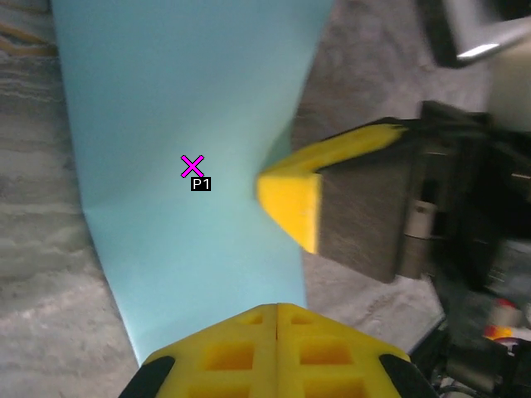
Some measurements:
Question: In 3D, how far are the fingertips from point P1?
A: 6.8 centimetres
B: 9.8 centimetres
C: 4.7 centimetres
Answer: A

